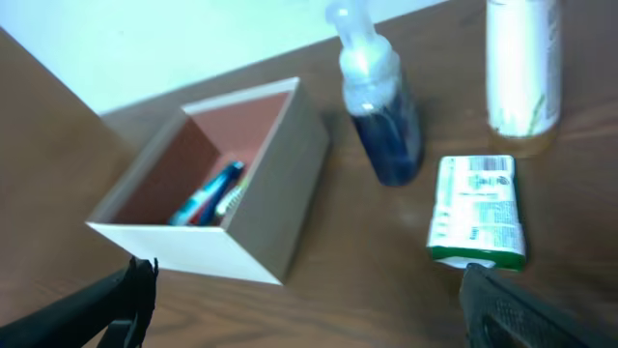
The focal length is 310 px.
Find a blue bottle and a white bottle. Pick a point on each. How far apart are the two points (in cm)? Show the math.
Blue bottle: at (377, 93), depth ≈ 23.7 cm
White bottle: at (524, 53), depth ≈ 20.3 cm
Offset across the image ≈ 9.1 cm
Depth offset = 23.7 − 20.3 = 3.4 cm
Distance = √(offset across the image² + depth offset²) = √(9.1² + 3.4²) = 9.7 cm
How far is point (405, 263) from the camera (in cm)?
24.4
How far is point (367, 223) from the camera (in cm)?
28.4
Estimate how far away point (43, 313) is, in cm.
6.2
